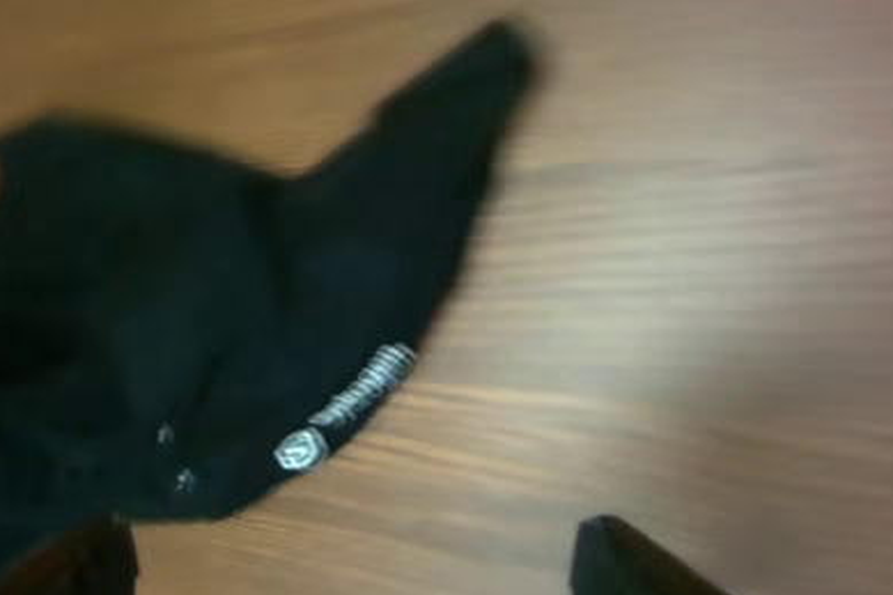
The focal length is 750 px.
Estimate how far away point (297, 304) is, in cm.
42.7
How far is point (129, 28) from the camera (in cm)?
50.6
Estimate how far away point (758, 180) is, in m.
0.34
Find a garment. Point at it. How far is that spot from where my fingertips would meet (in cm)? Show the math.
Where the fingertips would meet: at (349, 553), depth ≈ 9.5 cm
Garment: at (203, 295), depth ≈ 45.3 cm
Ahead = object depth - fingertip depth = 45.3 - 9.5 = 35.8 cm
Right of the fingertips ≈ -9.0 cm
Down from the fingertips ≈ -2.5 cm
Distance = √(ahead² + right² + down²) = √(35.8² + (-9.0)² + (-2.5)²) = 37.0 cm
